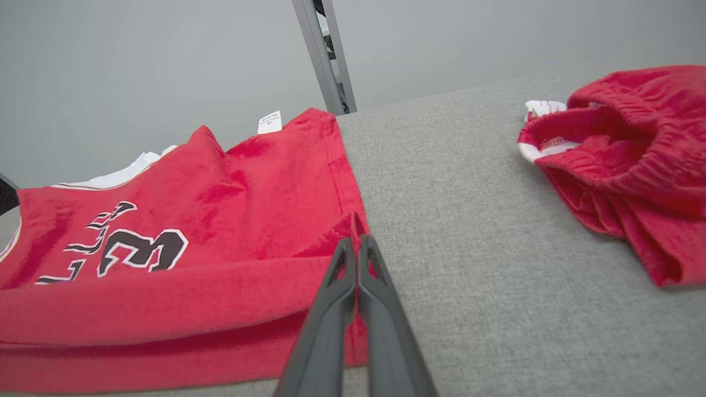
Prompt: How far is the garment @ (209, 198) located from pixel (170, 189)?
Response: roughly 38mm

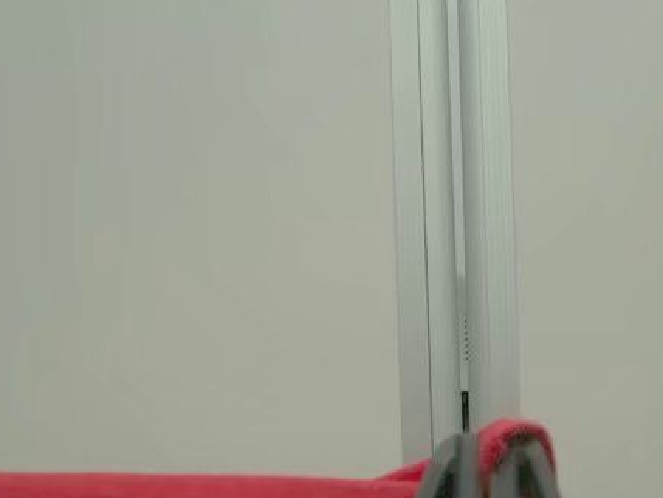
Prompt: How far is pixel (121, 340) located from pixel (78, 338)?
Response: roughly 25mm

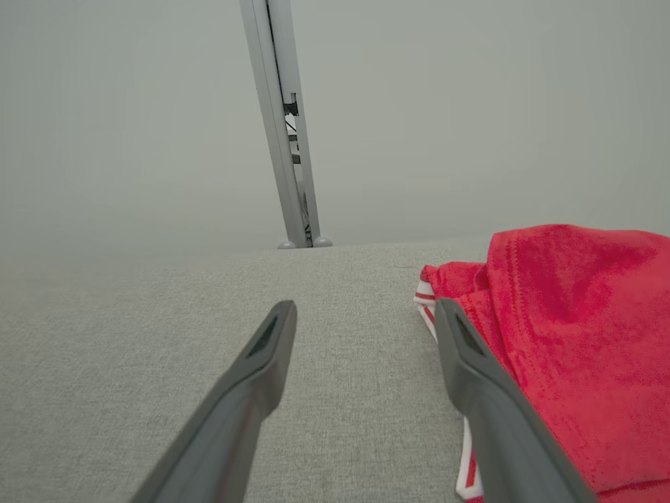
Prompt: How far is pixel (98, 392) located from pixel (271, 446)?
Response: roughly 128mm

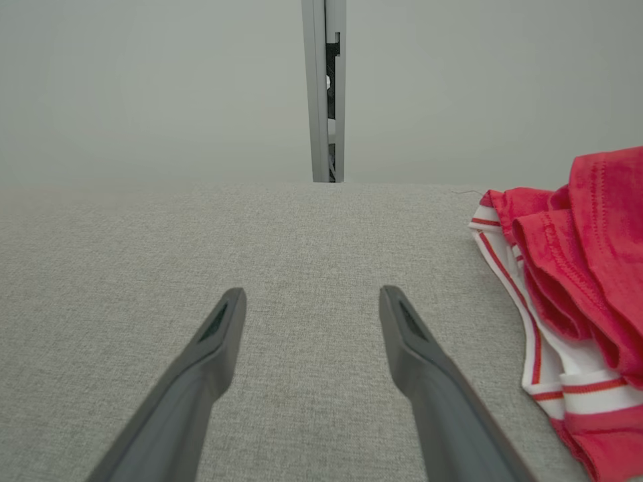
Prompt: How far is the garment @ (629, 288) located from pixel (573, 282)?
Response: roughly 25mm

